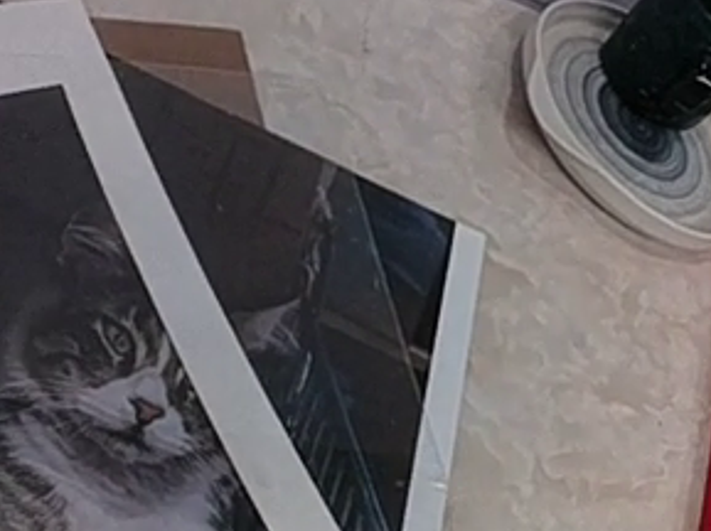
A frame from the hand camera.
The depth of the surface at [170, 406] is 12 inches.
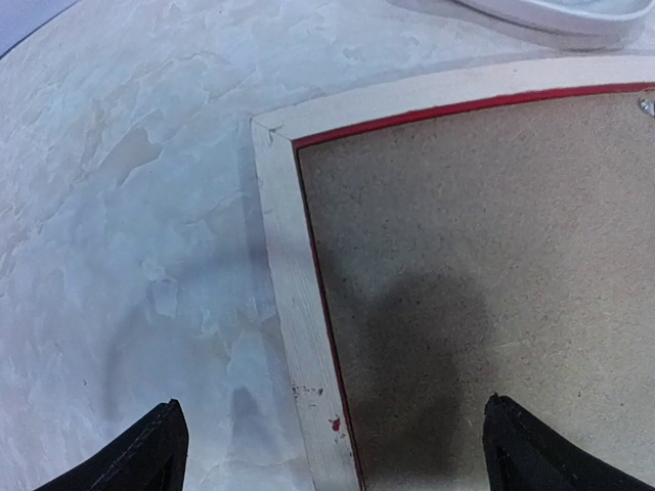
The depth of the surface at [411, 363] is 5 inches.
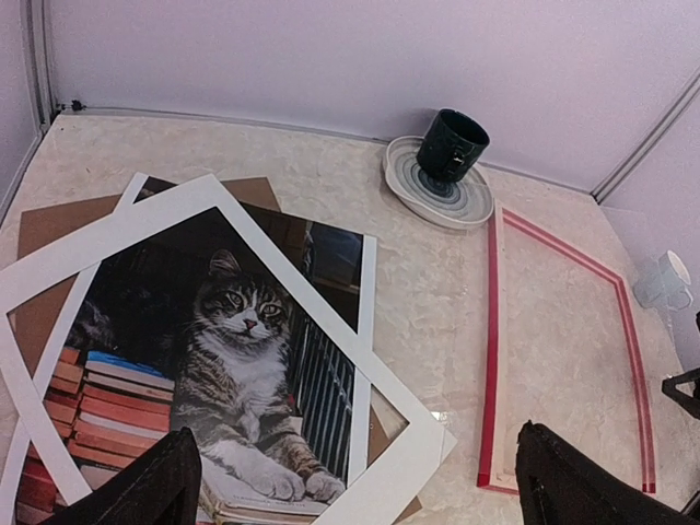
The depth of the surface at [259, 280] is 15 inches.
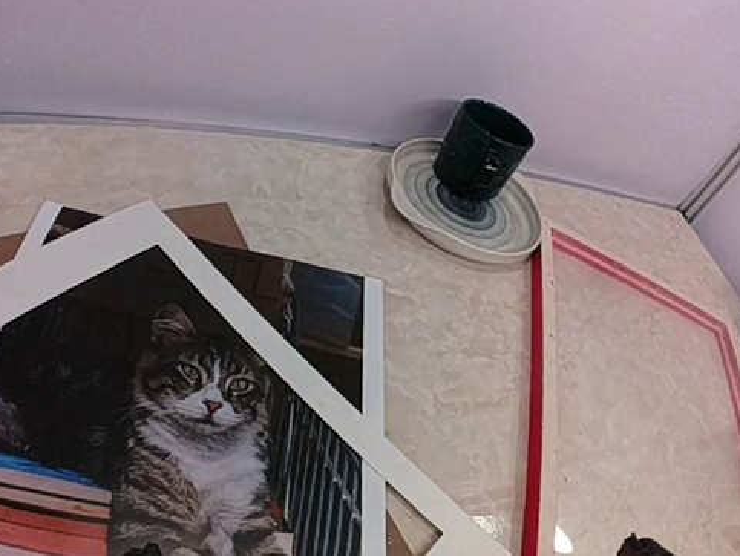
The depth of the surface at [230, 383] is 14 inches.
